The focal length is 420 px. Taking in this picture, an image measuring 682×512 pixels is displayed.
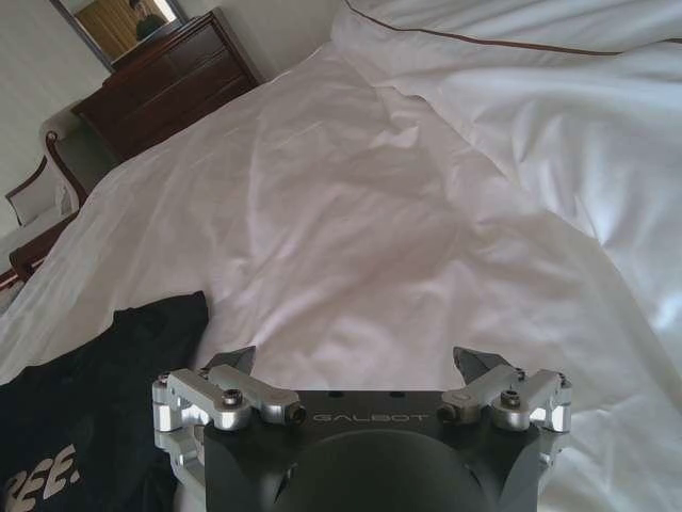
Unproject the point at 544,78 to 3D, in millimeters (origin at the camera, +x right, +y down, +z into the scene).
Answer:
(181, -159, 360)

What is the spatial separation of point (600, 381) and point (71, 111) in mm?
3376

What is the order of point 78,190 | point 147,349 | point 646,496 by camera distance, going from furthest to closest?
point 78,190 > point 147,349 > point 646,496

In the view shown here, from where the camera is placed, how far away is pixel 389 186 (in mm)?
545

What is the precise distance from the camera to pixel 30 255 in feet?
5.587

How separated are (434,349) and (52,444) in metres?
0.470

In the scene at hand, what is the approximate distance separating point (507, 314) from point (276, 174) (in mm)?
496

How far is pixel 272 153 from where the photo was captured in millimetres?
778

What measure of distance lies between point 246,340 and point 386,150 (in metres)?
0.350

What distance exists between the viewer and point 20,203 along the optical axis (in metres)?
3.404

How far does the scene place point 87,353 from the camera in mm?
598

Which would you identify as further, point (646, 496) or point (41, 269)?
point (41, 269)

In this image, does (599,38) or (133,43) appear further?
(133,43)

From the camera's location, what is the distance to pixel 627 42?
13.14 inches

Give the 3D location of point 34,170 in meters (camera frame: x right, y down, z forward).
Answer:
(-2.484, -0.741, 3.395)

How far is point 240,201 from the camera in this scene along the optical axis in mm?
731

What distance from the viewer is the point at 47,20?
2866 millimetres

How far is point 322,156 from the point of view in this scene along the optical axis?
0.680 metres

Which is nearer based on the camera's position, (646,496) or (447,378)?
(646,496)

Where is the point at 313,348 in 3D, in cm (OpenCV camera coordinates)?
(-2.1, 8.1, 38.4)

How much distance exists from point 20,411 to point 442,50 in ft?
2.500

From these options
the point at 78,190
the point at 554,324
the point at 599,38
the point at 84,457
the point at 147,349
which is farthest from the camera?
the point at 78,190

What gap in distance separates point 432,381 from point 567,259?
0.464 feet
